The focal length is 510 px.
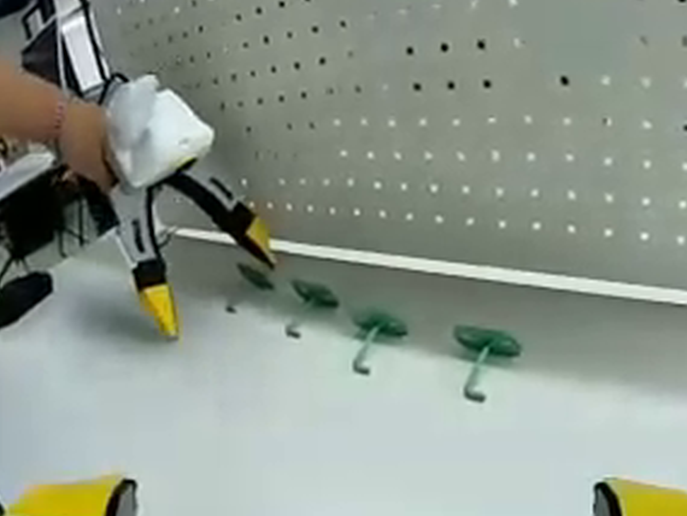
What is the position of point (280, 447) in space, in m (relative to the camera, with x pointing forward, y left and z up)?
(0.286, 0.037, -0.112)

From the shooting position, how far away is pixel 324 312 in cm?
40.2

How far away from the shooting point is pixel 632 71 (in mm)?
249

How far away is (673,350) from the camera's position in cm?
26.8

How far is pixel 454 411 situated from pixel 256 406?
12.7 centimetres

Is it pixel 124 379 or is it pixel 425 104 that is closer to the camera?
pixel 425 104

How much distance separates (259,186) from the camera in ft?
1.60

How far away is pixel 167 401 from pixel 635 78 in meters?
0.38

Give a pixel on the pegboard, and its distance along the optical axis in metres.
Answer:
[570,42], 0.263 metres

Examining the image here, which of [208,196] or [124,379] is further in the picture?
[208,196]

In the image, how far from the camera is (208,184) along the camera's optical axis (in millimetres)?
436

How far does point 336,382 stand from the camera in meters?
0.33

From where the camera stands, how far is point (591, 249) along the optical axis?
12.82 inches

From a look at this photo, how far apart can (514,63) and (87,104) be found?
0.35 metres

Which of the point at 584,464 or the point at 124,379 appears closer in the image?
the point at 584,464

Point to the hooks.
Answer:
[480, 346]

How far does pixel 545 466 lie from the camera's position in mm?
230

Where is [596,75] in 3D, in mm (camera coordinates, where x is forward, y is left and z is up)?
(264, -151, 108)

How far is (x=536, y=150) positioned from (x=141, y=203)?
30.5 centimetres
